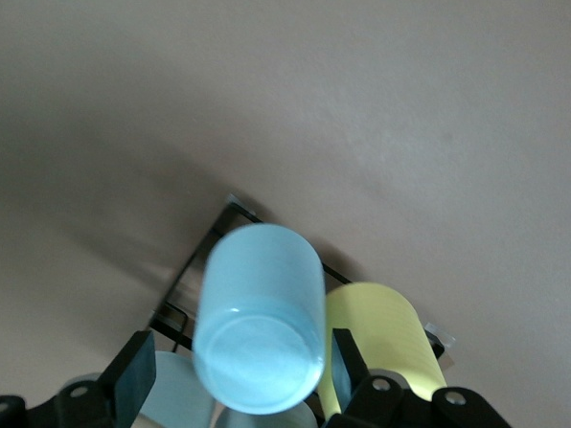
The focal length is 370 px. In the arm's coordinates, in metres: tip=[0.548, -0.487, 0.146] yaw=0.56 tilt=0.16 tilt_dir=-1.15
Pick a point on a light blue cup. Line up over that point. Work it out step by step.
Light blue cup: at (260, 324)
Spot straight below the gripper: (244, 340)
Gap right in the picture: about 0.008 m
Gap up in the picture: about 0.008 m
Picture right, in the arm's axes = (cos(yaw), sin(yaw)) = (cos(0.56), sin(0.56)) = (0.847, 0.531)
Picture up, in the arm's axes = (-sin(yaw), cos(yaw)) = (-0.531, 0.847)
Move = gap right * picture right + gap up * picture up = 0.008 * (0.847, 0.531) + 0.008 * (-0.531, 0.847) = (0.003, 0.011) m
Goal = tip + move = (0.548, -0.487) + (0.003, 0.011) = (0.551, -0.476) m
Length of the move = sqrt(0.003^2 + 0.011^2) = 0.011 m
Lined up already (within 0.02 m)? 0.011 < 0.02, so yes
